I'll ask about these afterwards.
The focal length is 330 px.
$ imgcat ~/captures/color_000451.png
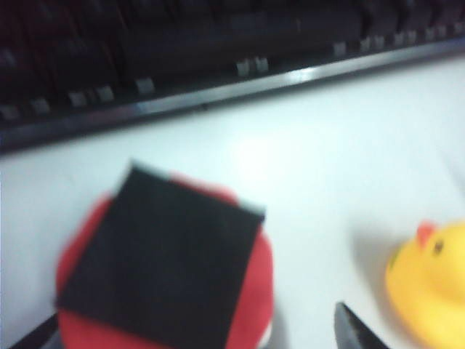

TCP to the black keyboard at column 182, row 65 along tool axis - 7.2 centimeters
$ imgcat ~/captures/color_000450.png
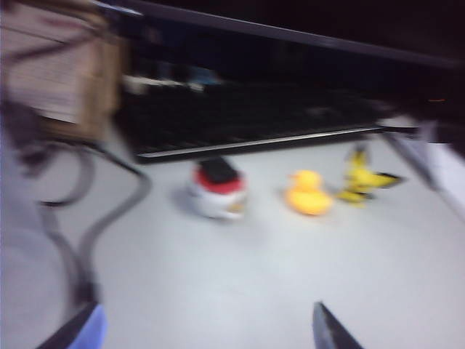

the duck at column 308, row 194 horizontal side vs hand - Right
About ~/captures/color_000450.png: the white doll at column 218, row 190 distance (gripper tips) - 22.1 centimeters
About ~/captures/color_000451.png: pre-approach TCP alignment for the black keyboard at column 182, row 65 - 1.4 centimeters to the left; 5.3 centimeters up
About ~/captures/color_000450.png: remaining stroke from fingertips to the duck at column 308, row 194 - 25.7 centimeters
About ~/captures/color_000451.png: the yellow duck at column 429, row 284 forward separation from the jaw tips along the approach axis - 1.8 centimeters
